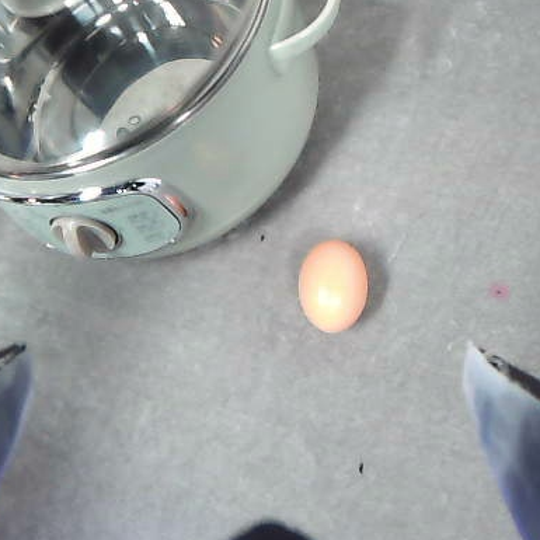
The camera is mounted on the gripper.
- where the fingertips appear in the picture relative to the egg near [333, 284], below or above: below
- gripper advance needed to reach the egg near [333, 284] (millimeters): 227
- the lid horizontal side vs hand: left
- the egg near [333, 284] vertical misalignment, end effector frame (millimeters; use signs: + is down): 89
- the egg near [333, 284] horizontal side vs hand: right
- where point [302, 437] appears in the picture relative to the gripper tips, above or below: below
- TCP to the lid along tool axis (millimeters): 378
